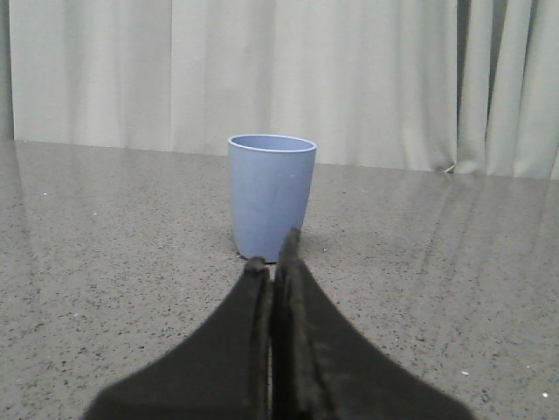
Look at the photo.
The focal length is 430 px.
- depth from camera for point (382, 308)
Give it in inches.
- 13 inches
- How much distance separates the camera from point (141, 240)? Give it in inches.
- 16 inches
- Give me the depth of point (217, 209). Give it in inches.
- 20 inches
- Which one's further back, point (211, 29) or point (169, 353)?
- point (211, 29)
- how far apart point (382, 308) and point (211, 29)
Give it in inches.
- 23 inches
